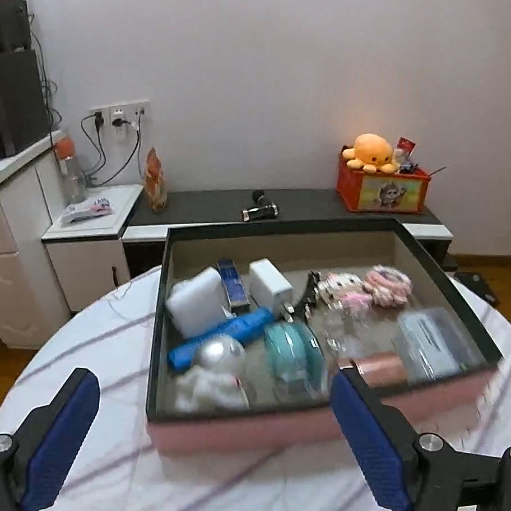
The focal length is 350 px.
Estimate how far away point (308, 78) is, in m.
1.086
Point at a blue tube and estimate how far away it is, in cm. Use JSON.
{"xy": [246, 326], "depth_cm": 30.8}
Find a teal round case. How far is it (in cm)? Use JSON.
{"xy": [292, 352], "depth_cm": 24.3}
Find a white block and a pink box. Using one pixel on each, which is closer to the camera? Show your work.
White block: pixel (195, 298), depth ≈ 30.3 cm
Pink box: pixel (249, 427), depth ≈ 20.4 cm
Depths: 20.4 < 30.3
Answer: pink box
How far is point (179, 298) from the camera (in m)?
0.301
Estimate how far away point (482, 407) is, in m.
0.221
